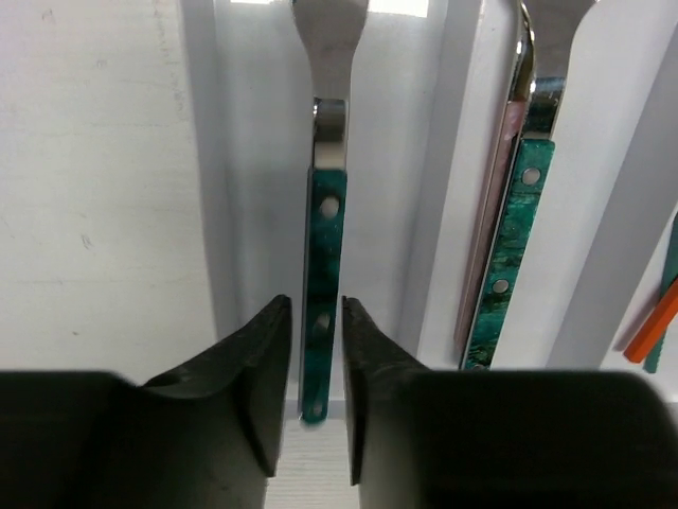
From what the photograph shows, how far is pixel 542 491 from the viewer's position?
0.095 feet

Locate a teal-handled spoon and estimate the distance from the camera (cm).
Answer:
(514, 244), 15.8 cm

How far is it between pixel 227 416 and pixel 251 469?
0.027 meters

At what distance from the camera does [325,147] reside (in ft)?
0.443

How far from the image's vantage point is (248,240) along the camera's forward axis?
0.174 m

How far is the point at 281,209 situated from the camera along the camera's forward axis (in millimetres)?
167

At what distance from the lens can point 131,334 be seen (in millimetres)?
198

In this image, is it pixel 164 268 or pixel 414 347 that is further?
pixel 414 347

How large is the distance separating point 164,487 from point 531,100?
14.5cm

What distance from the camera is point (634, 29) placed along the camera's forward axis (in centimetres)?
13.9

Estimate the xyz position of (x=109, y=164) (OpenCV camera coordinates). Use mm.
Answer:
(-85, -36, 158)

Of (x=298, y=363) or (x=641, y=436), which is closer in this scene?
(x=641, y=436)

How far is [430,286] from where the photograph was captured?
0.187 m

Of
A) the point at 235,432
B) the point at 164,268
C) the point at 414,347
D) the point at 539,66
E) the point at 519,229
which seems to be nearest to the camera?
the point at 235,432

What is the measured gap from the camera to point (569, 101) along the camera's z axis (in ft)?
0.492

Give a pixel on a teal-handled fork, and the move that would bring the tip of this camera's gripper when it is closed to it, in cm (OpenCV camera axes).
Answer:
[325, 212], offset (0.4, -3.2, -0.9)

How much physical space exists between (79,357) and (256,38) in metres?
0.171

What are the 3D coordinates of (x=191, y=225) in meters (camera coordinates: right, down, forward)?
(-0.058, -0.014, 0.171)

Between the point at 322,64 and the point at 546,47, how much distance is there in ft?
0.235
